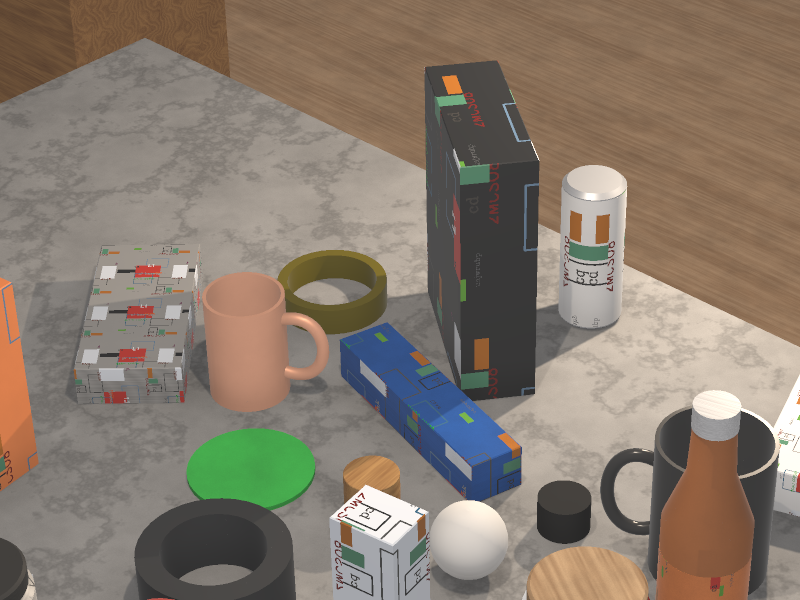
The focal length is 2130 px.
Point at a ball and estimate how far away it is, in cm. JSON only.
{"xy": [468, 540], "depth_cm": 149.8}
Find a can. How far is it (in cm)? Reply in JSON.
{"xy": [592, 246], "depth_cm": 173.5}
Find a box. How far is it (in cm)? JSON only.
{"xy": [431, 413], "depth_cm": 163.4}
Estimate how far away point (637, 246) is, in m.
3.22
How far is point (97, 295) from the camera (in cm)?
178.1
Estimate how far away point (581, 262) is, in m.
1.75
